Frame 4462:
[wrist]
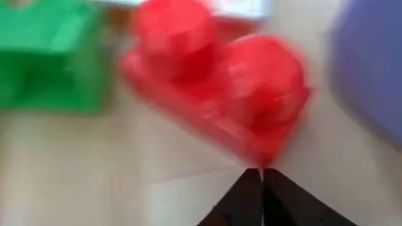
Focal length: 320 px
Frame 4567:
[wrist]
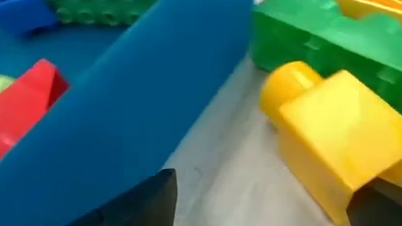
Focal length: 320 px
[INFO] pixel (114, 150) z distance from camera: 10.4 cm
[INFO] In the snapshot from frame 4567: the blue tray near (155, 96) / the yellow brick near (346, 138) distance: 6.4 cm
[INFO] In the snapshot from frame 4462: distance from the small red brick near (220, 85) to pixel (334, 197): 5.7 cm
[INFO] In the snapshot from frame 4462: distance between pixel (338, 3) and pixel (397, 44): 7.4 cm
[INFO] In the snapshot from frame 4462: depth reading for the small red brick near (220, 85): 10.2 cm
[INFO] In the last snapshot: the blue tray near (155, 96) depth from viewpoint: 11.1 cm
